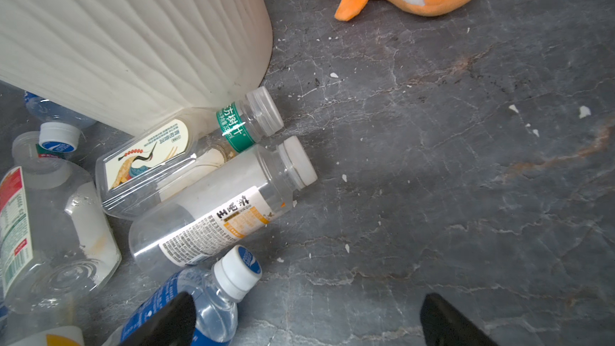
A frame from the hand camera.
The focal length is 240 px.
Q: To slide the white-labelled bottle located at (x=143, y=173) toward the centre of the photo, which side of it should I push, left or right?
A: left
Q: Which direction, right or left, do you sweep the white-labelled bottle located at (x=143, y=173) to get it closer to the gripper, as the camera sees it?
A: right
